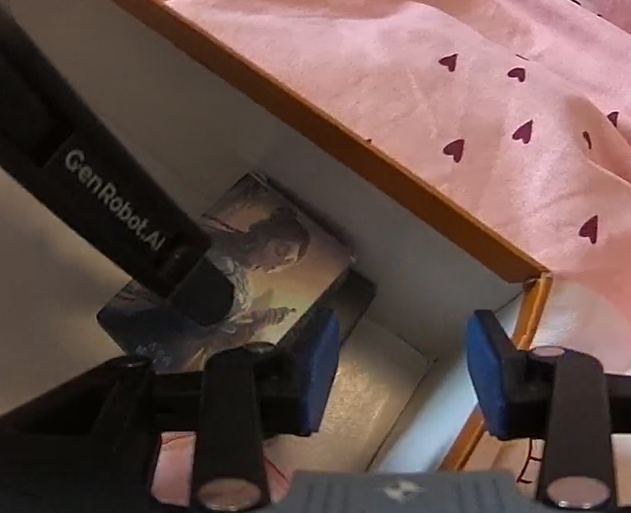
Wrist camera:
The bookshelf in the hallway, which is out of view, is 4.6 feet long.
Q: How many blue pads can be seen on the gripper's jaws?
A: There are two blue pads.
Q: Is the distance from the camera to the card box @ column 265, row 258 greater than the distance to point column 595, row 36?
A: No
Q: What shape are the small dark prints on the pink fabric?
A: Hearts
Q: How far is it from the card box @ column 265, row 258 over to point column 72, row 72?
A: Close to 15.7 cm.
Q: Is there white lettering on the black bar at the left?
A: Yes, there is.
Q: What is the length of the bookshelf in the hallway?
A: The bookshelf in the hallway is 4.6 feet long.
